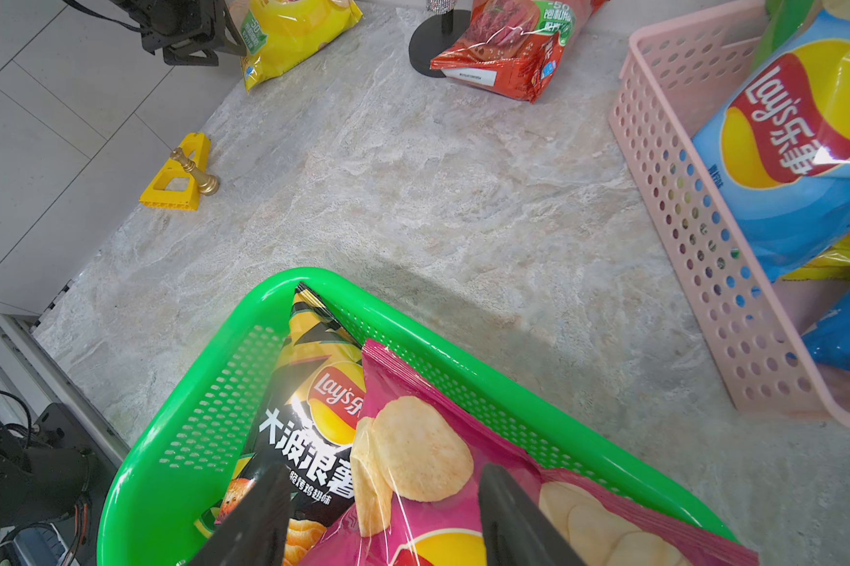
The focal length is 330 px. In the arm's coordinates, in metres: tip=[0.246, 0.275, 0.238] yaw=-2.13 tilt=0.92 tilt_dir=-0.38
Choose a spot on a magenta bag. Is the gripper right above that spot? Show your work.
Magenta bag: pixel (432, 534)
Going straight down, the gripper lands at: (425, 468)
Offset right in the image ~ 0.003 m
Offset up in the image ~ -0.026 m
Image right, in the arm's axes = (cos(yaw), sin(yaw)) = (cos(-2.13), sin(-2.13)) = (-0.531, -0.848)
Image up, in the arm's axes = (-sin(yaw), cos(yaw)) = (0.848, -0.531)
Move = offset right * image right + offset up * image up = 0.003 * (-0.531, -0.848) + (-0.026) * (0.848, -0.531) = (-0.024, 0.011) m
New position = tip + move = (0.246, 0.275) + (-0.024, 0.011) = (0.222, 0.286) m
Distance to move = sqrt((-0.024)**2 + 0.011**2) = 0.026 m
Lined up (within 0.02 m)? 0.026 >= 0.02, so no
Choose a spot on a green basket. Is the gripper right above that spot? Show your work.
Green basket: pixel (173, 477)
Going straight down, the gripper lands at: (425, 468)
Offset right in the image ~ -0.224 m
Offset up in the image ~ -0.010 m
Image right, in the arm's axes = (cos(yaw), sin(yaw)) = (cos(-2.13), sin(-2.13)) = (-0.531, -0.848)
Image up, in the arm's axes = (-sin(yaw), cos(yaw)) = (0.848, -0.531)
Move = offset right * image right + offset up * image up = -0.224 * (-0.531, -0.848) + (-0.010) * (0.848, -0.531) = (0.110, 0.195) m
New position = tip + move = (0.246, 0.275) + (0.110, 0.195) = (0.356, 0.470) m
Distance to move = sqrt(0.110**2 + 0.195**2) = 0.224 m
Lined up (within 0.02 m)? 0.224 >= 0.02, so no
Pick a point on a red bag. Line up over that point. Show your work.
Red bag: pixel (506, 55)
Going straight down, the gripper lands at: (425, 468)
Offset right in the image ~ 0.103 m
Offset up in the image ~ 0.385 m
Image right, in the arm's axes = (cos(yaw), sin(yaw)) = (cos(-2.13), sin(-2.13)) = (-0.531, -0.848)
Image up, in the arm's axes = (-sin(yaw), cos(yaw)) = (0.848, -0.531)
Move = offset right * image right + offset up * image up = 0.103 * (-0.531, -0.848) + 0.385 * (0.848, -0.531) = (0.272, -0.292) m
New position = tip + move = (0.246, 0.275) + (0.272, -0.292) = (0.518, -0.017) m
Distance to move = sqrt(0.272**2 + (-0.292)**2) = 0.399 m
Lined up before moving (within 0.02 m)? 0.399 >= 0.02, so no
